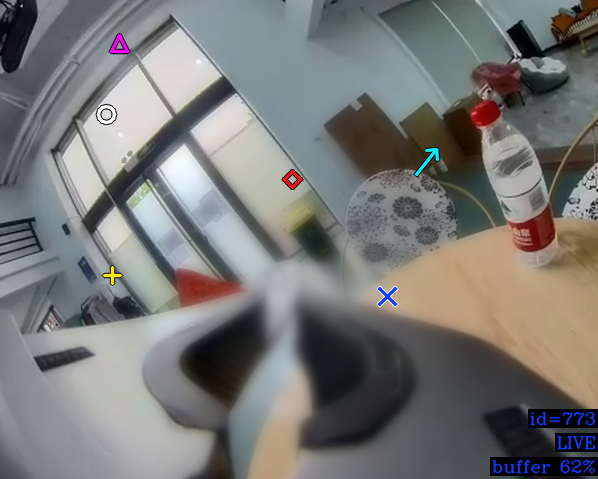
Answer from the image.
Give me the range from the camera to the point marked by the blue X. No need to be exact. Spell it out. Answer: Thirty-seven centimetres
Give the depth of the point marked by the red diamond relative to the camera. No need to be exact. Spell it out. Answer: Two hundred fifty-five centimetres
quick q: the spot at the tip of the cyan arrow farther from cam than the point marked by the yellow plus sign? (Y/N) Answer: N
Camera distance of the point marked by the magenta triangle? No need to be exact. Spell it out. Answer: One hundred thirty-nine centimetres
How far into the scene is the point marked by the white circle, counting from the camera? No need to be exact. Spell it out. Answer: Two hundred one centimetres
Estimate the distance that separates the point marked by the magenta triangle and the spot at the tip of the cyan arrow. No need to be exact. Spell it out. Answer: Four hundred ninety centimetres
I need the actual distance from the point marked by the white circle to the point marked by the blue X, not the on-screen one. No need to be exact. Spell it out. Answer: Four hundred twenty-one centimetres
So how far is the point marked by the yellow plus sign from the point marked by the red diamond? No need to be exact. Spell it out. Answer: Three hundred forty-three centimetres
